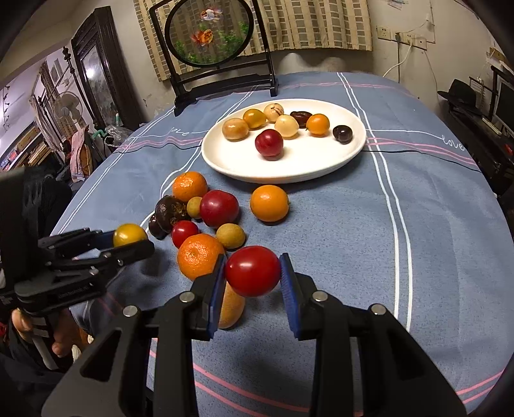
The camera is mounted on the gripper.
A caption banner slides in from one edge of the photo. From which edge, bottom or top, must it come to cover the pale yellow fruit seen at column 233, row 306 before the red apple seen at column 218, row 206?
Bottom
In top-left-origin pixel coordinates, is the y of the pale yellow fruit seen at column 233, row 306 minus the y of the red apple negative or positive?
Positive
